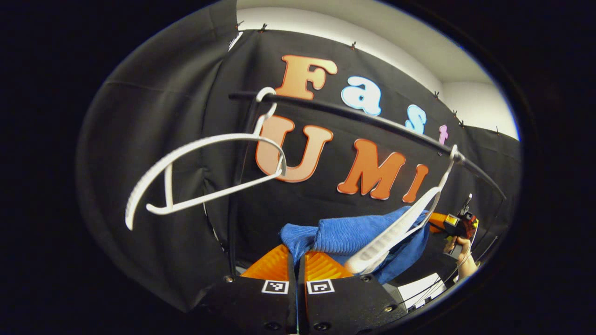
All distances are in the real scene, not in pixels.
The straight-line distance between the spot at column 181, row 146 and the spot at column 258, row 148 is 35 centimeters.
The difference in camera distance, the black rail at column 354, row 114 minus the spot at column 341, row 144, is -46 centimeters.
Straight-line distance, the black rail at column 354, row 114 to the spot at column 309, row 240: 19 centimeters.
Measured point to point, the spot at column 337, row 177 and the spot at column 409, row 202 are 57 centimeters apart.
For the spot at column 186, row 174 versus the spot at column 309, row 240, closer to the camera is the spot at column 309, row 240.
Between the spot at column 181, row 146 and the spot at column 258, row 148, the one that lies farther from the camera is the spot at column 258, row 148.
